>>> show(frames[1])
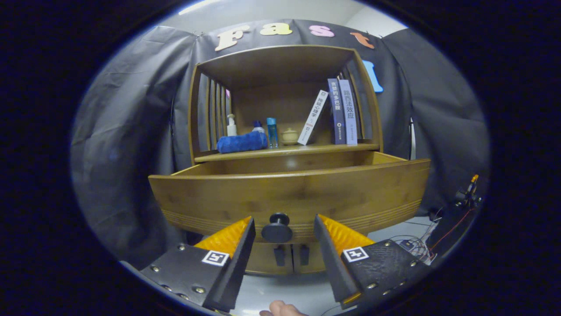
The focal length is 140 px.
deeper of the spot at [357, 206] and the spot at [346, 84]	spot at [346, 84]
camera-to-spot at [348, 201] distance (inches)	6.9
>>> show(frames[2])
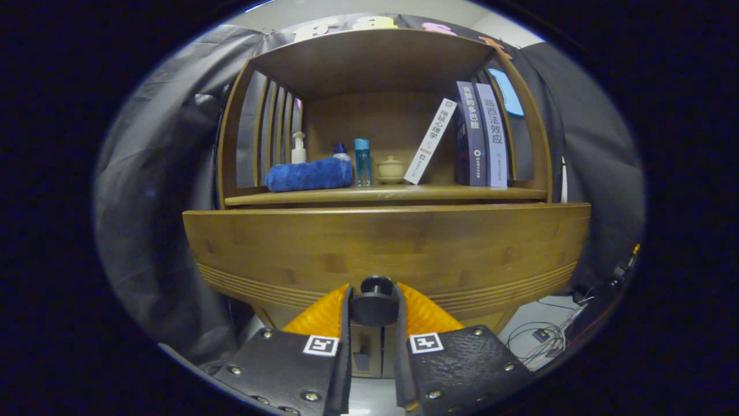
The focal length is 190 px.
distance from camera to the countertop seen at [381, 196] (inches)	9.6
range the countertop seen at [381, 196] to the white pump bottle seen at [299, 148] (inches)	16.5
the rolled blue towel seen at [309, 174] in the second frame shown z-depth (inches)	14.1
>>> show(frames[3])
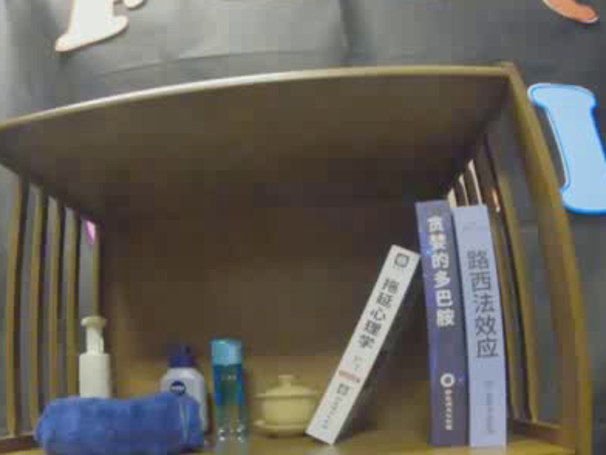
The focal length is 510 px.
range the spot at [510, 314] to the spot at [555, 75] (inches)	30.7
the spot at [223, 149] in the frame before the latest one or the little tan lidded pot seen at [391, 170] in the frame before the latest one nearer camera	spot at [223, 149] in the frame before the latest one
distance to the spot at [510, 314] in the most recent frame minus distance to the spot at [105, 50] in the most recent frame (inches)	-23.3
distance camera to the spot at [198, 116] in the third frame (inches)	21.3
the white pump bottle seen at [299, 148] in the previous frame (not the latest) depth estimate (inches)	20.3
